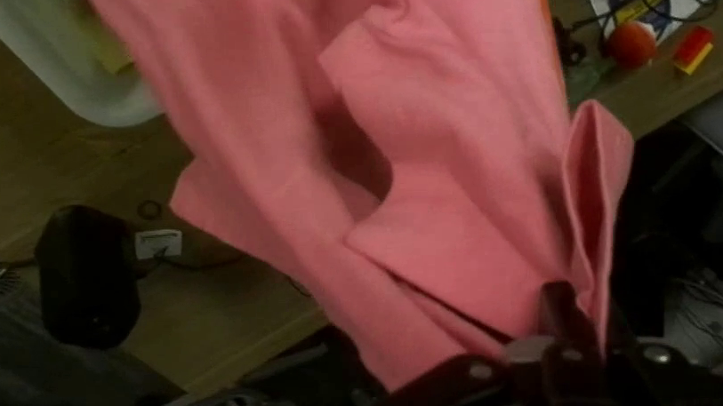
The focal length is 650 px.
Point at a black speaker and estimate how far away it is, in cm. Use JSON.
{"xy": [86, 277], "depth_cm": 85.5}
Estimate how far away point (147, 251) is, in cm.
99.4
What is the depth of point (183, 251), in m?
1.037
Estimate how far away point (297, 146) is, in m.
0.186
